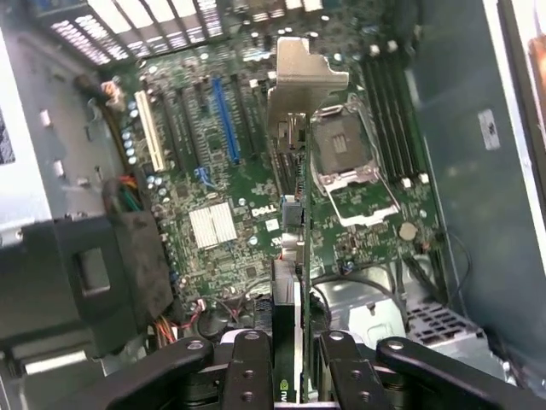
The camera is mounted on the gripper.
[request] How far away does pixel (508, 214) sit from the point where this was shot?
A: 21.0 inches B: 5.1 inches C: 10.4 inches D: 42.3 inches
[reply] C
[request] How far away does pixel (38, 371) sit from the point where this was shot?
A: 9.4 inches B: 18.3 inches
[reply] A
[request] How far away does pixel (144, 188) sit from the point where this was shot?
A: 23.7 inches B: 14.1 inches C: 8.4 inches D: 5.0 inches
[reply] B
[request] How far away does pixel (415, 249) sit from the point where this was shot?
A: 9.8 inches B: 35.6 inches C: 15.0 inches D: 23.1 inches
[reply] C
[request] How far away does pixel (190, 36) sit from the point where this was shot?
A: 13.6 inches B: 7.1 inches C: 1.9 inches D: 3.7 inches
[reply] A
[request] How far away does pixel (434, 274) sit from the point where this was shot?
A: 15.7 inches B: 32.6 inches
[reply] A
